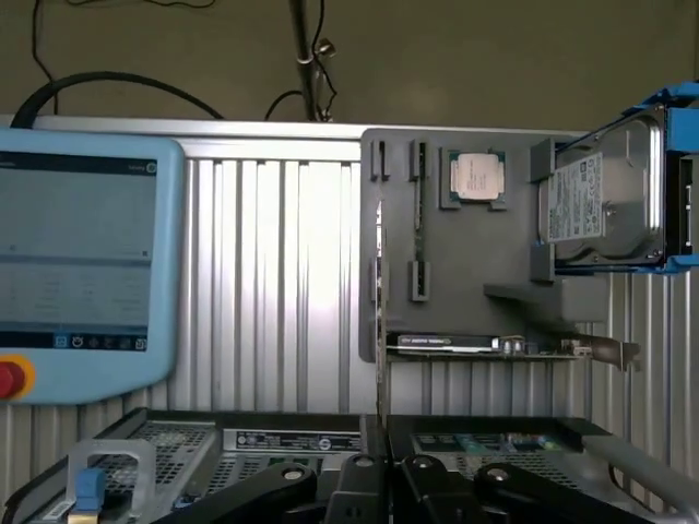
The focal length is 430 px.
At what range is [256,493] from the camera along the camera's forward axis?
0.301 feet

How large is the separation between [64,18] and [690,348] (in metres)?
1.629

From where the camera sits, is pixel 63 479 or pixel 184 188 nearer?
pixel 63 479

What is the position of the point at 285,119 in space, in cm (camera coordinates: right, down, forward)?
(-18.4, -43.1, 125.2)

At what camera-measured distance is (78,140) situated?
0.361m

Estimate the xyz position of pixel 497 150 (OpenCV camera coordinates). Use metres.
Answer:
(0.141, -0.111, 0.405)

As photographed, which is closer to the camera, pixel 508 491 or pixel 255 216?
pixel 508 491

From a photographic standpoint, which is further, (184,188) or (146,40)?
(146,40)

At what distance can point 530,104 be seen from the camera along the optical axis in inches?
51.46

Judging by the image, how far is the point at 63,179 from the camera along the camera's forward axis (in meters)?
0.363

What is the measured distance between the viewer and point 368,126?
0.406 meters

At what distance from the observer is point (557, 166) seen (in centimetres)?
37.0

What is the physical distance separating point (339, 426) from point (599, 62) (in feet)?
4.771

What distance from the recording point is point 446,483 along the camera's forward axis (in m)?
0.096

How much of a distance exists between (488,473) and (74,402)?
0.367 m

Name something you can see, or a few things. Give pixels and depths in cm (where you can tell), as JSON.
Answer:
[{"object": "ram", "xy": [380, 316]}, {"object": "open case", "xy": [525, 442], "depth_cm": 37.4}]

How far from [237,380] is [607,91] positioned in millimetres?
1454

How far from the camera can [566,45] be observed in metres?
1.320
